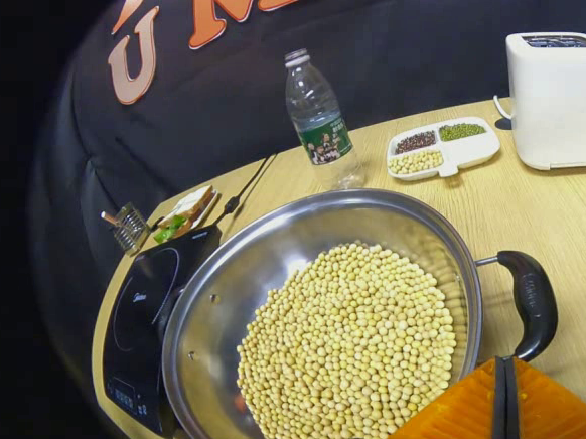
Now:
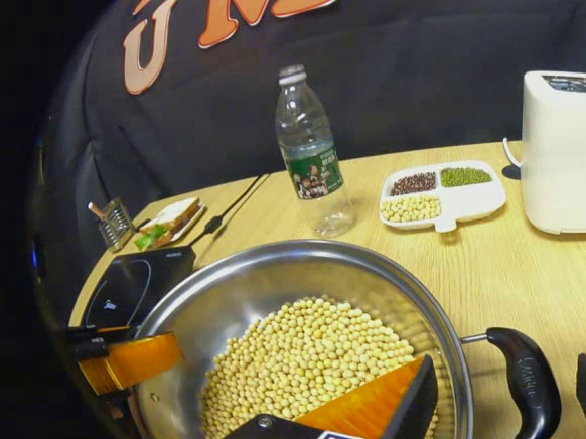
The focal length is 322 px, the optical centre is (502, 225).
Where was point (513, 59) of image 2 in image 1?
[494, 27]
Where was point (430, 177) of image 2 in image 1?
[430, 135]
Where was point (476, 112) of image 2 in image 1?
[465, 76]
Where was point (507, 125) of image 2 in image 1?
[495, 84]
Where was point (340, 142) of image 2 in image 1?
[345, 112]
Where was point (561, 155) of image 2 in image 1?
[546, 104]
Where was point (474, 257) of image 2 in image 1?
[476, 196]
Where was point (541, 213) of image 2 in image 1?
[532, 154]
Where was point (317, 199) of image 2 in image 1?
[331, 163]
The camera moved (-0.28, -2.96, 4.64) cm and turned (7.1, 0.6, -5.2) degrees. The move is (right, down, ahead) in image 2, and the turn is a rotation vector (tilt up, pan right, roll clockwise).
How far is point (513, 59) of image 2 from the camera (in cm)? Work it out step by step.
In image 1: (494, 27)
Lens distortion: too large to triangulate
Depth ≈ 60.3 cm
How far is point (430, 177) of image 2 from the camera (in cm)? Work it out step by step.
In image 1: (430, 135)
Lens distortion: too large to triangulate
Depth ≈ 45.8 cm
